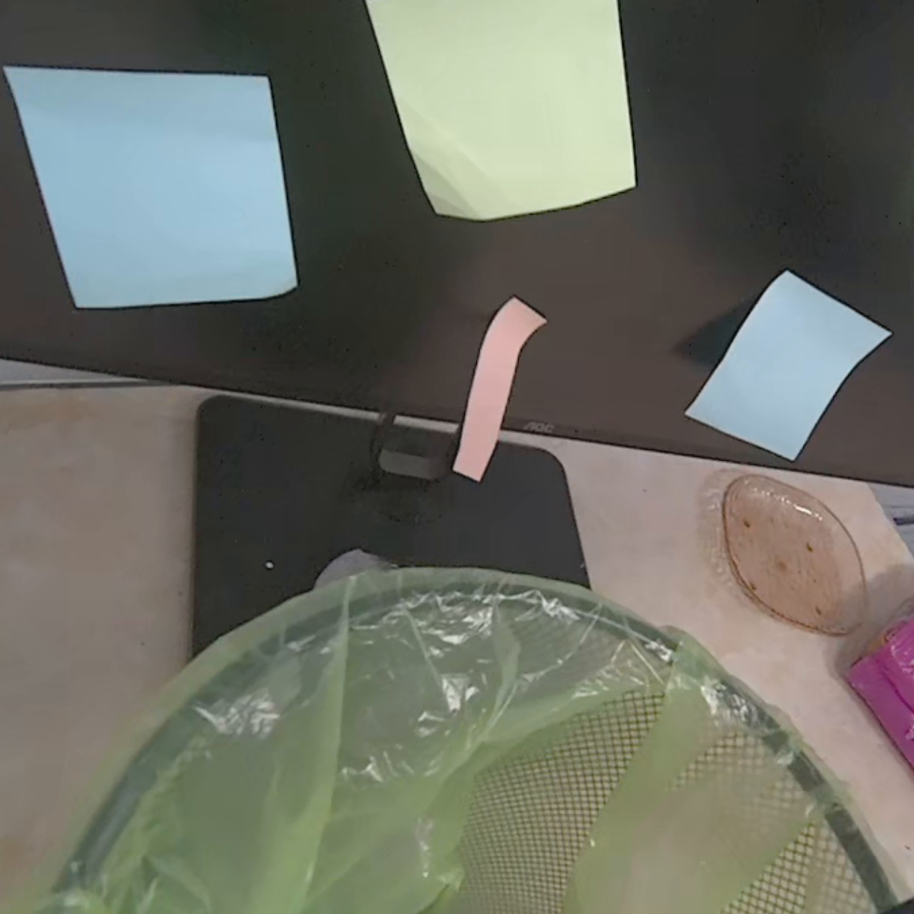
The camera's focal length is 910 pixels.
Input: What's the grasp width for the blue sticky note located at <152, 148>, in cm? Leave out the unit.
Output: 7.5
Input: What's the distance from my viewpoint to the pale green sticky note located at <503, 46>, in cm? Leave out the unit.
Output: 28.0
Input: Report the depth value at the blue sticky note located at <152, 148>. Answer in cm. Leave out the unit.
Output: 28.7
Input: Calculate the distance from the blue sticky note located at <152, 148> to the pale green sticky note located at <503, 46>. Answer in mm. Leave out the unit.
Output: 115
